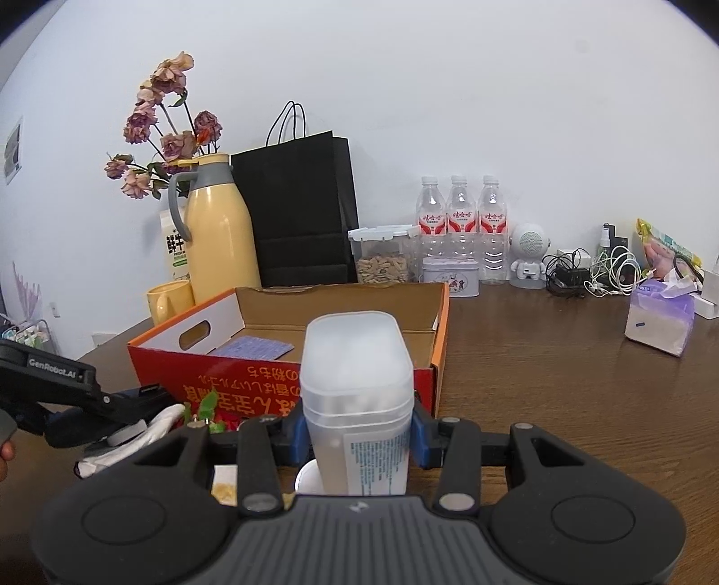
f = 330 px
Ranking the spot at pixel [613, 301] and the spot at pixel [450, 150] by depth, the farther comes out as the spot at pixel [450, 150].
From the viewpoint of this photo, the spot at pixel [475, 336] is 42 cm away.
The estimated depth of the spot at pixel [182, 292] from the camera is 57 cm.
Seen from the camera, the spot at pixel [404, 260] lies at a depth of 59 cm.
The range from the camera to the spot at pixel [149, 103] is 48 cm.
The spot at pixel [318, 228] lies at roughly 63 cm from the camera.
